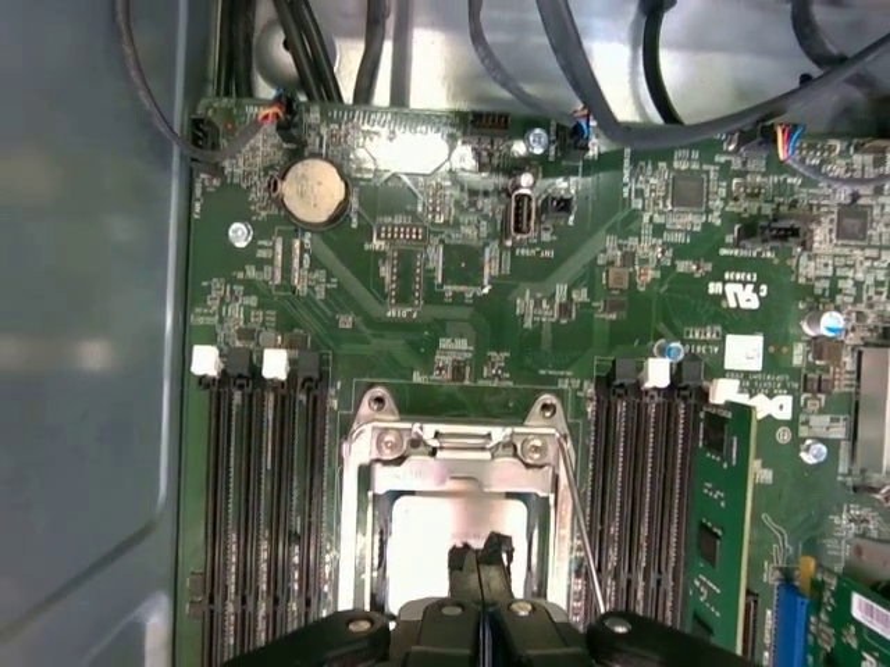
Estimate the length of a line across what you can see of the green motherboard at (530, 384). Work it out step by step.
True span ≈ 22.6 cm
Endpoints: (185, 384), (857, 384)
Span in the image = 857 − 185 = 672 px
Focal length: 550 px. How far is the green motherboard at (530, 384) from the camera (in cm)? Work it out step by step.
Depth = focal length × true span / span in the image = 550 × 22.6 / 672 = 18.5 cm
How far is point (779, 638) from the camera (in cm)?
18.7
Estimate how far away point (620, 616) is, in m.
0.107
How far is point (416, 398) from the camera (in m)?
0.182
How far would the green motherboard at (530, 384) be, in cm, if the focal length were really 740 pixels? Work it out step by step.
Depth = focal length × true span / span in the image = 740 × 22.6 / 672 = 24.9 cm
